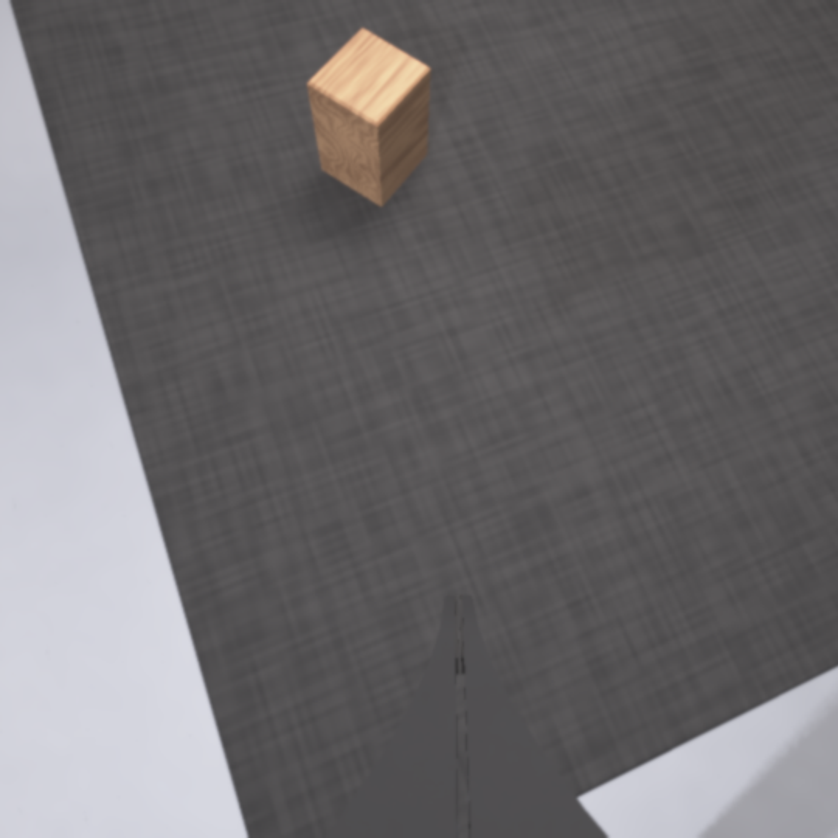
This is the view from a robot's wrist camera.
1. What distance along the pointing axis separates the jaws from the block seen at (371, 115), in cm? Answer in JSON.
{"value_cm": 16.6}
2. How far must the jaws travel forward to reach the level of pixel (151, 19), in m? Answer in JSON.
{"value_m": 0.270}
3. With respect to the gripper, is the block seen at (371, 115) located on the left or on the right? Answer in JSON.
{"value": "left"}
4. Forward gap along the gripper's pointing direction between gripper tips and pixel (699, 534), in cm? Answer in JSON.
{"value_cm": 12.6}
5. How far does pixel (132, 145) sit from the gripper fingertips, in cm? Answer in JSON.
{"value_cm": 30.6}
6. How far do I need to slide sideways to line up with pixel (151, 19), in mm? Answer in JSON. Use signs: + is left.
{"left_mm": 164}
